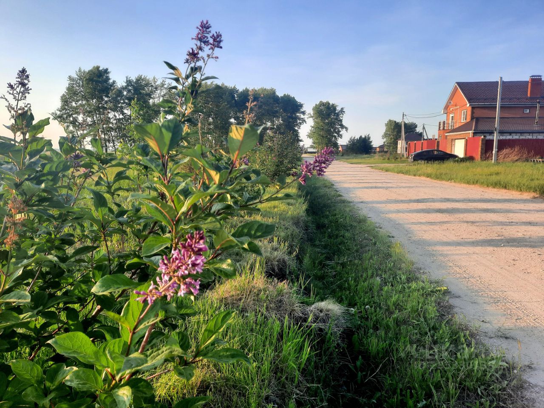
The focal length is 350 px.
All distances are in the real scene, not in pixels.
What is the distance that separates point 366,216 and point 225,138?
7.52 m

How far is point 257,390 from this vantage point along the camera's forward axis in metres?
2.24

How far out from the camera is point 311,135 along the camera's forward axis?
61031 millimetres

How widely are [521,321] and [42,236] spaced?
162 inches

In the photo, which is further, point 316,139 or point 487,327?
point 316,139

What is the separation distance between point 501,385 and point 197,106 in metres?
2.82

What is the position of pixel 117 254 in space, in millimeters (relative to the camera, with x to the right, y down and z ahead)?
(-709, 230, 1622)

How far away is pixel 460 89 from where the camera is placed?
1305 inches

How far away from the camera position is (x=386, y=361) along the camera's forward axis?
2.97 m

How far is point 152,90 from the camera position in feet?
118

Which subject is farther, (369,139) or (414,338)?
(369,139)

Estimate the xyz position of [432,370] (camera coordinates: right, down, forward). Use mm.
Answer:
(1270, 1320, 2812)

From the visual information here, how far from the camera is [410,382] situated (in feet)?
8.81

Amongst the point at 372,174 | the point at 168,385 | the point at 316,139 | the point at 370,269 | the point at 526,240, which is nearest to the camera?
the point at 168,385

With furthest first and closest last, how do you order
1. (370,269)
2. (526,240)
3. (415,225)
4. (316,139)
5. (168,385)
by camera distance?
1. (316,139)
2. (415,225)
3. (526,240)
4. (370,269)
5. (168,385)

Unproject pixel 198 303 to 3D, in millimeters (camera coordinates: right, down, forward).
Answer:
(-627, 849, 3031)

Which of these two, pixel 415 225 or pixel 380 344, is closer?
pixel 380 344

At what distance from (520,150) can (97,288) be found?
27.7 metres

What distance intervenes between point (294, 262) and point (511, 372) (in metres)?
2.62

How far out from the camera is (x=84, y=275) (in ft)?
5.32

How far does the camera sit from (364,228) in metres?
6.95

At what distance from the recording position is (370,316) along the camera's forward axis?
11.7 ft

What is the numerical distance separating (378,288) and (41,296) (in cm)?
361
